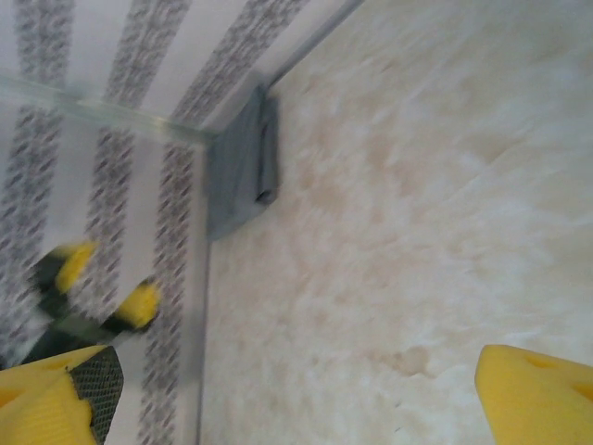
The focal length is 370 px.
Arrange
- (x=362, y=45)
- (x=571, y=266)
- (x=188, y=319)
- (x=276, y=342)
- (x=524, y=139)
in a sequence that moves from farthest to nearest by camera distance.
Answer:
(x=188, y=319), (x=276, y=342), (x=362, y=45), (x=524, y=139), (x=571, y=266)

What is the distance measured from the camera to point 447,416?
29.7 centimetres

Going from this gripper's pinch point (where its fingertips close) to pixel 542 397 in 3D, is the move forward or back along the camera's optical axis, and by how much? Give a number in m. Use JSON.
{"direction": "back", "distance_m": 0.023}

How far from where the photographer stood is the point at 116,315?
48.9 centimetres

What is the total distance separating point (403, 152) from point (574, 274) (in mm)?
188

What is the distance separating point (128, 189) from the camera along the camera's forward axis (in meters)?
0.76

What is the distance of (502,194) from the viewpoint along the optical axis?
283 mm

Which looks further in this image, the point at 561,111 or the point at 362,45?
the point at 362,45

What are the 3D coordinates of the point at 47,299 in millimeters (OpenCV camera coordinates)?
(-263, 78, 381)

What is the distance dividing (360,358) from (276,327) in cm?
17.3

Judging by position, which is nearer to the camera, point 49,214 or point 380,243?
point 380,243

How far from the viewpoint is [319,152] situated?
1.623 ft

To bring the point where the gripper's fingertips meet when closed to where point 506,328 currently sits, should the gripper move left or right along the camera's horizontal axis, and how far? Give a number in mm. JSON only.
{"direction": "right", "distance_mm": 155}

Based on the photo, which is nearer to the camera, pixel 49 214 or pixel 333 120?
pixel 333 120

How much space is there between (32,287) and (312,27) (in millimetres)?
501

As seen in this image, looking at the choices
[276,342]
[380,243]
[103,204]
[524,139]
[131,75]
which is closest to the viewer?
[524,139]

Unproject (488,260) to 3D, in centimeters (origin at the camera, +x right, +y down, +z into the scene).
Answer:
(15.1, 2.7, 28.6)

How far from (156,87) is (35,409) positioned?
2.406 feet

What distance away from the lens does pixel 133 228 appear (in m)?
0.76

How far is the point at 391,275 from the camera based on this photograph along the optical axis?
36.5 centimetres

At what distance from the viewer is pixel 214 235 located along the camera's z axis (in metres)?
0.69

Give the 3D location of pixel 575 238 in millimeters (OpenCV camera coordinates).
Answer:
(186, 8, 240)

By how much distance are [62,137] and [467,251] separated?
75.2 centimetres

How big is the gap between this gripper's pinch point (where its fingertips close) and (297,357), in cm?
40.5

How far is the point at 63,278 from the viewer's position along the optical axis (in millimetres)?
390

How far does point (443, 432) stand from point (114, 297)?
63.4 centimetres

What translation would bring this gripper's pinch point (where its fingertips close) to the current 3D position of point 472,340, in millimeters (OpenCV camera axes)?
(139, 56, 195)
